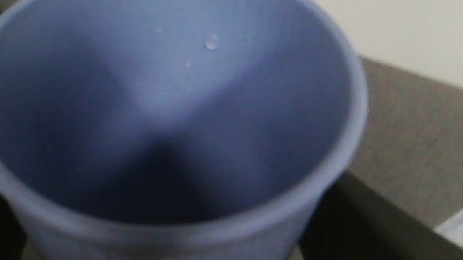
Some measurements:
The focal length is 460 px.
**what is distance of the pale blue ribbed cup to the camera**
13.6 cm

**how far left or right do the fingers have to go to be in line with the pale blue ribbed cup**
Left 0.1 cm

